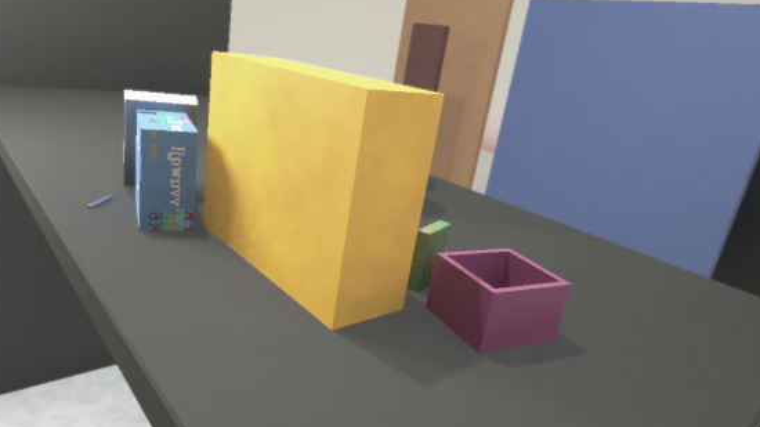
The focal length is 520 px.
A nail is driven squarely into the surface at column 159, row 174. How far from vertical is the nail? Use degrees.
~90 deg.

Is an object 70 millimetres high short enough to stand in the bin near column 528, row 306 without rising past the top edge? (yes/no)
No.

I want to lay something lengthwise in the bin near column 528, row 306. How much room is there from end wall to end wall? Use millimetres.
~61 millimetres.

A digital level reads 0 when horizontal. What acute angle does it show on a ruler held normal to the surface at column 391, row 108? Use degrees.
~0 deg.

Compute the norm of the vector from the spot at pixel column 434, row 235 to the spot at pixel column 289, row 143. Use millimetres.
~136 millimetres.

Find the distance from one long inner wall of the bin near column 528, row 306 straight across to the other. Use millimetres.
~53 millimetres.

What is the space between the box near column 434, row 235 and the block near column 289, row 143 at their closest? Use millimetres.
~28 millimetres.

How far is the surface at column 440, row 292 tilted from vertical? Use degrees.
~0 deg.

